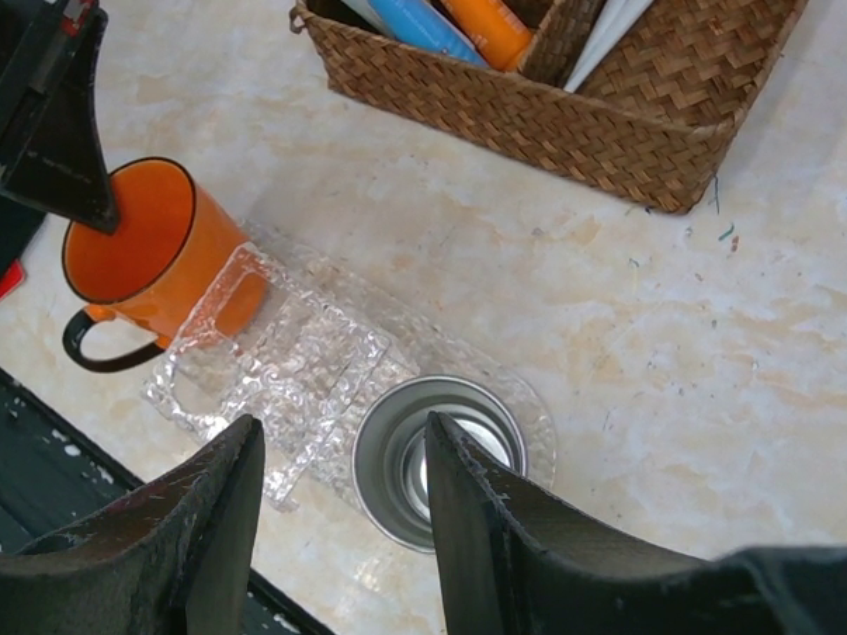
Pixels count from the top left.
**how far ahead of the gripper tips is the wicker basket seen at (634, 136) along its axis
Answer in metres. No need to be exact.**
0.20m

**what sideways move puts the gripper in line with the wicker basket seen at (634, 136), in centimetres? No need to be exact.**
14cm to the right

